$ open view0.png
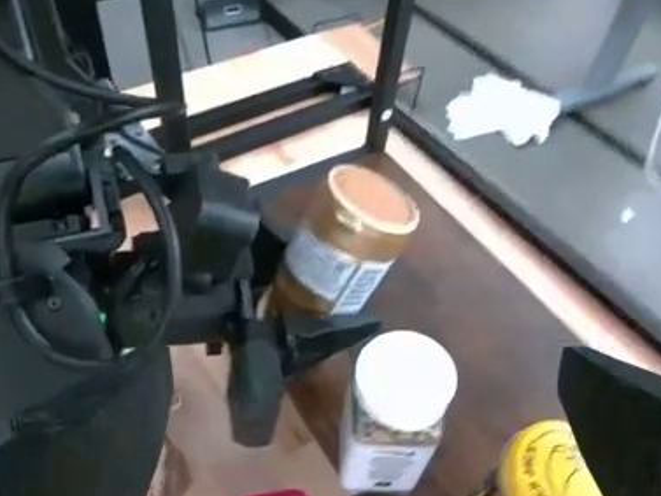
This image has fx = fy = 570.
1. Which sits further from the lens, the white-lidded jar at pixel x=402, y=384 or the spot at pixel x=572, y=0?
spot at pixel x=572, y=0
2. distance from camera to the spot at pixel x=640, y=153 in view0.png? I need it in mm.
2095
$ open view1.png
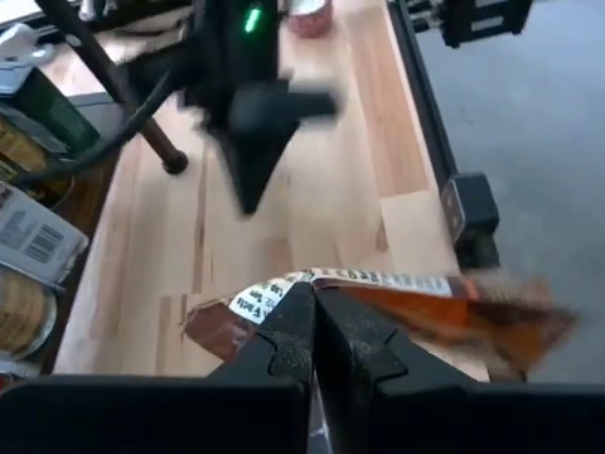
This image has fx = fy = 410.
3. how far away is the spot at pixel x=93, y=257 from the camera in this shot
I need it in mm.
426
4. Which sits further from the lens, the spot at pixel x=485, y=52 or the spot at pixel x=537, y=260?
spot at pixel x=485, y=52
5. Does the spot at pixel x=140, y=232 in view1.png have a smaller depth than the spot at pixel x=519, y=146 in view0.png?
Yes.
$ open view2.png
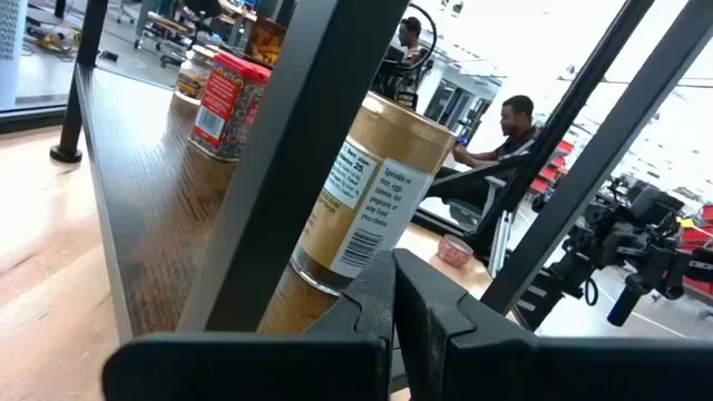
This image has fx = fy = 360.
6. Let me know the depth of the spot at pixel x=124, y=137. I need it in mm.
282
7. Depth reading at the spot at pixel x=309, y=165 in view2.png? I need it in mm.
89
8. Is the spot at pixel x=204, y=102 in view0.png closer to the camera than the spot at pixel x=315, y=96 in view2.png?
No.
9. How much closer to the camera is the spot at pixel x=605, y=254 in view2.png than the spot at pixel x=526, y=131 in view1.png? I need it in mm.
430
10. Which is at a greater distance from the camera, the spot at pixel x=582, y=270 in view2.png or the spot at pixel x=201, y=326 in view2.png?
spot at pixel x=582, y=270 in view2.png
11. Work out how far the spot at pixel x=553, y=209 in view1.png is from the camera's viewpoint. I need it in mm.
1115
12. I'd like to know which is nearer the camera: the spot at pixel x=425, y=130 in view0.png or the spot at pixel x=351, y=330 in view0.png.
spot at pixel x=351, y=330 in view0.png
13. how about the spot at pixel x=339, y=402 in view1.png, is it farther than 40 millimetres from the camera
Yes.
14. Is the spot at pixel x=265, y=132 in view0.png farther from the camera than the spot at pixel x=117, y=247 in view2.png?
Yes.
